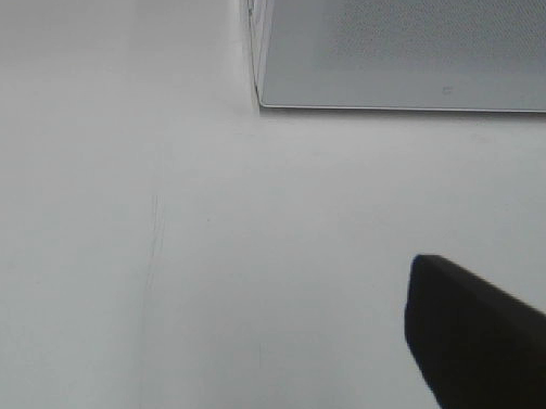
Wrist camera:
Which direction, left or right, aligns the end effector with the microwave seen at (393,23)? For the microwave seen at (393,23), it's right.
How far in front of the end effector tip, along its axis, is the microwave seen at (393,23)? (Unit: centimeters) 37.1 cm more.
